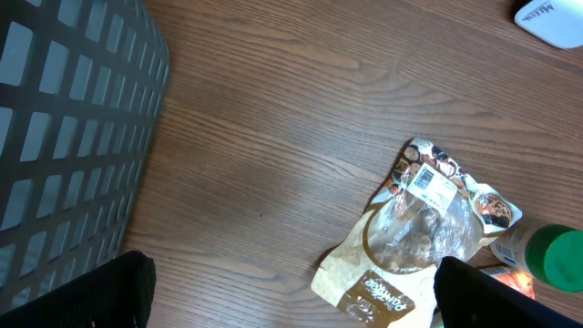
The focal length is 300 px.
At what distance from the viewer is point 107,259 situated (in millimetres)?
317

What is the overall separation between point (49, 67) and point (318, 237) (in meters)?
0.308

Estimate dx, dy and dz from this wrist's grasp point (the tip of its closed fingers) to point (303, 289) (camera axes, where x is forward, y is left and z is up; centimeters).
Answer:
(28.3, -1.5, -12.5)

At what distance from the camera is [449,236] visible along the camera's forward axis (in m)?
0.341

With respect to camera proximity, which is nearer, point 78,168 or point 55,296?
point 55,296

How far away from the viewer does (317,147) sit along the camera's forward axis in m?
0.369

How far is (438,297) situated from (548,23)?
1.360 ft

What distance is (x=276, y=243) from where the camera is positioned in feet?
1.225

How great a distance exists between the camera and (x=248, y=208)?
1.212 ft

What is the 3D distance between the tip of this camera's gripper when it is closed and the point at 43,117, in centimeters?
15.8

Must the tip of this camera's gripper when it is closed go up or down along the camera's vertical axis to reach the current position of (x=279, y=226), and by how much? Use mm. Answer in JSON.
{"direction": "down", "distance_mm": 43}

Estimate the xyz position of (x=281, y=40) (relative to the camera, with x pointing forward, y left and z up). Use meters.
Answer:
(0.360, 0.015, 0.152)

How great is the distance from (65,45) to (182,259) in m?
0.280

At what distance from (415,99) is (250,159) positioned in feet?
0.722

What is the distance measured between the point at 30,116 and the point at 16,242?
7.3 centimetres

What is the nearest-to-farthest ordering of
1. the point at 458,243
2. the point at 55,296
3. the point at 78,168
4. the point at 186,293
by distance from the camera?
1. the point at 55,296
2. the point at 78,168
3. the point at 458,243
4. the point at 186,293

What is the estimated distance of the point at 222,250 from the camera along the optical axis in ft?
1.218

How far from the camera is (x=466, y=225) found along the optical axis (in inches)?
13.58

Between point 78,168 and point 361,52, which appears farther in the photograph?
point 361,52

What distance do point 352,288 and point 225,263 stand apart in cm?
15.9

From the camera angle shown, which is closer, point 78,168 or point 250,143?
point 78,168

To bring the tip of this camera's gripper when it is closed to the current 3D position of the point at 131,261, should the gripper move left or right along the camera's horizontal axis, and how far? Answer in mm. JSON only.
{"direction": "left", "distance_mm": 47}

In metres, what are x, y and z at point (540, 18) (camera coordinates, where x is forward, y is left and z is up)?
(0.346, -0.292, 0.173)

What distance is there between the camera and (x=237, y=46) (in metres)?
0.358

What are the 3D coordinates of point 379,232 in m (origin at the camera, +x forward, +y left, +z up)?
(0.360, -0.105, -0.083)

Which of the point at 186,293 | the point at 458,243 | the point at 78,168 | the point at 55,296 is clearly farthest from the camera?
the point at 186,293

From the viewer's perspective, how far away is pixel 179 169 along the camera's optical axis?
0.363 m
